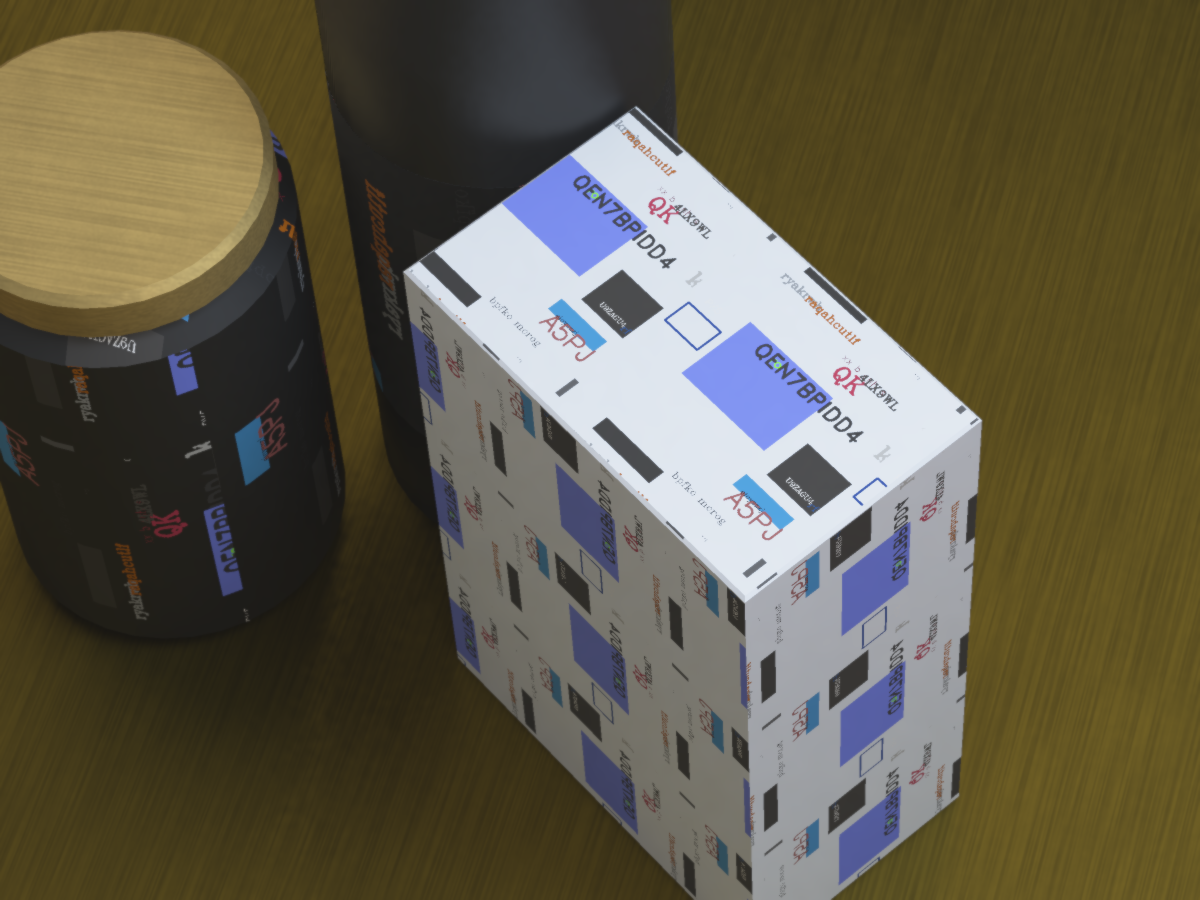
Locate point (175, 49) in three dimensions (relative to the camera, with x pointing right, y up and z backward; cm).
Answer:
(-9.3, 8.8, -94.0)

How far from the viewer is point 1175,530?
1.03 meters

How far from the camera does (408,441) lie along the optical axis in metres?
1.02

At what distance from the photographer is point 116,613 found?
3.320 feet

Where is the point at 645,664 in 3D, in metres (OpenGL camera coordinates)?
(0.010, -0.046, -0.908)

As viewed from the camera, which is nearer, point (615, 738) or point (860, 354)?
point (860, 354)

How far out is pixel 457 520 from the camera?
95.4cm

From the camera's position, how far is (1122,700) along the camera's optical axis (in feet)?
3.30

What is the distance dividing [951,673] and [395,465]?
0.17 m

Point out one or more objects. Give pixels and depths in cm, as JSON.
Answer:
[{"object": "jar", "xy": [157, 340], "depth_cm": 91.9}]

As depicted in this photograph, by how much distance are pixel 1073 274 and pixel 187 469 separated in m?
0.24

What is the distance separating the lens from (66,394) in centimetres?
93.0

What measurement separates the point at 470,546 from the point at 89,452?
8.7 centimetres

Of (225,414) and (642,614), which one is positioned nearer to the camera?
(642,614)

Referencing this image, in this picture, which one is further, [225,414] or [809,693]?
[225,414]

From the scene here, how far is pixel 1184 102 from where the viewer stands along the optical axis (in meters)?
1.10

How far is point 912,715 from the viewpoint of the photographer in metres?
0.94

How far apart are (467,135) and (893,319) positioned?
0.668 ft
